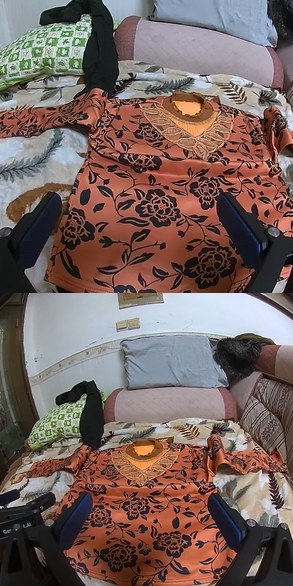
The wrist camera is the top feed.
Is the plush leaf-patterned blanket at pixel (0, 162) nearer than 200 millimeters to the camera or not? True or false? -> false
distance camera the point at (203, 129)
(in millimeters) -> 465 millimeters or so.
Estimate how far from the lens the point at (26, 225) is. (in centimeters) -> Somewhere near 6.7 centimeters.
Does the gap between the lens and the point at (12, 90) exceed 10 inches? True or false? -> true
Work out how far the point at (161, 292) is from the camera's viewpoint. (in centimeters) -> Looks like 19.7 centimeters.
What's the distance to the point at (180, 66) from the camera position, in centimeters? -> Close to 65.1 centimeters.
